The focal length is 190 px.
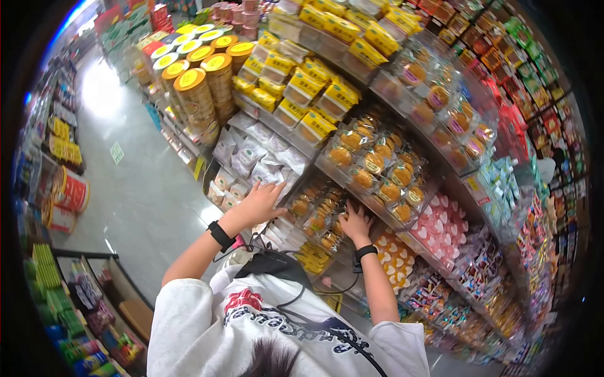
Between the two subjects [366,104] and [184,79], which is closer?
[184,79]

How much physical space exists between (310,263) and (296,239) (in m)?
0.120

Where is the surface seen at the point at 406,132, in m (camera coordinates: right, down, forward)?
(0.266, -0.164, 0.458)

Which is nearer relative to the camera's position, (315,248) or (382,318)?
(382,318)

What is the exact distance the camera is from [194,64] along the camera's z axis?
15.35 inches

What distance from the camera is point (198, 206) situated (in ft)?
4.024

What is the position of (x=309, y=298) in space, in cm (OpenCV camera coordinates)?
(0.2, 24.0, 39.4)

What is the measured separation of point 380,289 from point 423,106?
412mm

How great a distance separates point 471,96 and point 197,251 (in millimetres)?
901

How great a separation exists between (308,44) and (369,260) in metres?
0.548

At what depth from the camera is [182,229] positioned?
1151 millimetres

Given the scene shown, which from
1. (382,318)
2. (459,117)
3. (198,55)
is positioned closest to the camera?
(459,117)

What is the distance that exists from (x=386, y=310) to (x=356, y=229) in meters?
0.258

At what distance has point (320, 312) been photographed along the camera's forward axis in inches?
12.84

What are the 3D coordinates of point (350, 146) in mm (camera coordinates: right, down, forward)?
(97, -107, 426)

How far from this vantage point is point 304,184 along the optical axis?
24.73 inches

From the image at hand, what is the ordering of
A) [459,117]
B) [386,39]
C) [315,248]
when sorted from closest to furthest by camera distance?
[386,39], [459,117], [315,248]

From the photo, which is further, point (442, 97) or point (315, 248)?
point (315, 248)

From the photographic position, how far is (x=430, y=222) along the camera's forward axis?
512mm

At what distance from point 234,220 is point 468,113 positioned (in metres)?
0.570

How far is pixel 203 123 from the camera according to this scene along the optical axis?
1.564 feet

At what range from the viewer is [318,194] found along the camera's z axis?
65.1 centimetres

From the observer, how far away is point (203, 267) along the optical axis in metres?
0.320
